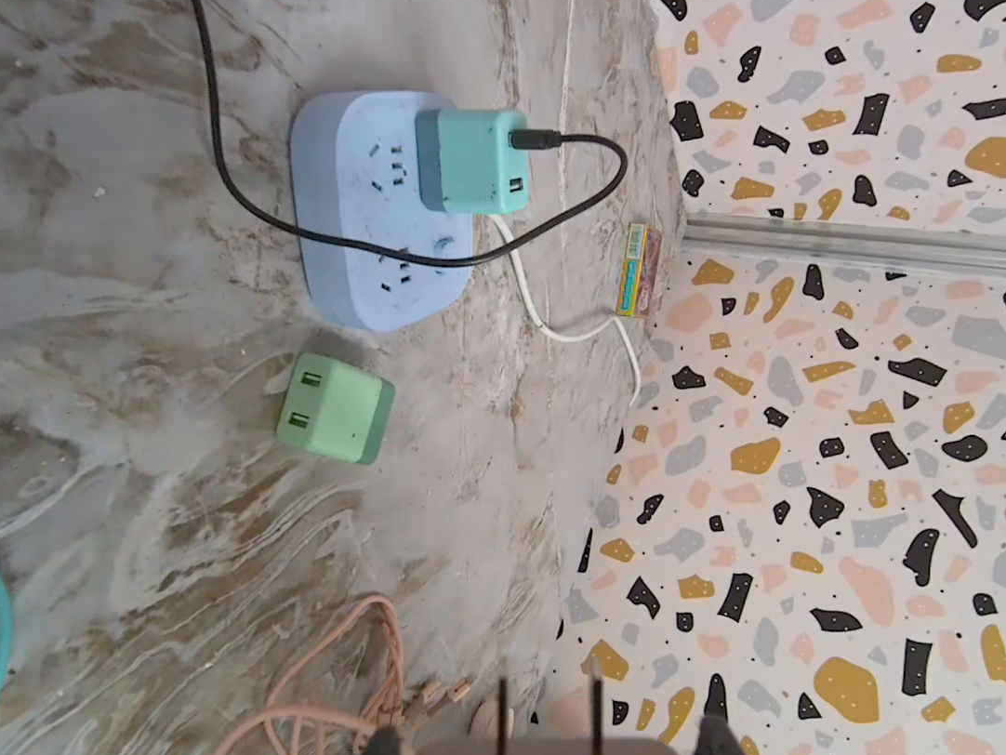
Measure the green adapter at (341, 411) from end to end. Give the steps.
Real span ≈ 4.8 cm
Edges: (285, 395), (387, 424)
Span in pixels = √((387 - 285)² + (424 - 395)²) = 106 px
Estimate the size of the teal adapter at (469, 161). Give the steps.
Real span ≈ 4.9 cm
Edges: (419, 164), (525, 159)
Span in pixels = √((525 - 419)² + (164 - 159)²) = 106 px
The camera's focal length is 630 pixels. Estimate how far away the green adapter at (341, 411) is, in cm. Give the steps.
Depth = focal length · real span / span in pixels = 630 · 4.8 / 106 = 28.5 cm
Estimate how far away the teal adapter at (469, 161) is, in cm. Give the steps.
Depth = focal length · real span / span in pixels = 630 · 4.9 / 106 = 29.1 cm
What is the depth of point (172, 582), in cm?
25.3
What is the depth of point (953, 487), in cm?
69.3
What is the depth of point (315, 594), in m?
0.329
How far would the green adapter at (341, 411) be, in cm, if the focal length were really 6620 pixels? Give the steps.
Depth = focal length · real span / span in pixels = 6620 · 4.8 / 106 = 299.8 cm
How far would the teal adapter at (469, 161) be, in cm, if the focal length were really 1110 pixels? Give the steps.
Depth = focal length · real span / span in pixels = 1110 · 4.9 / 106 = 51.3 cm
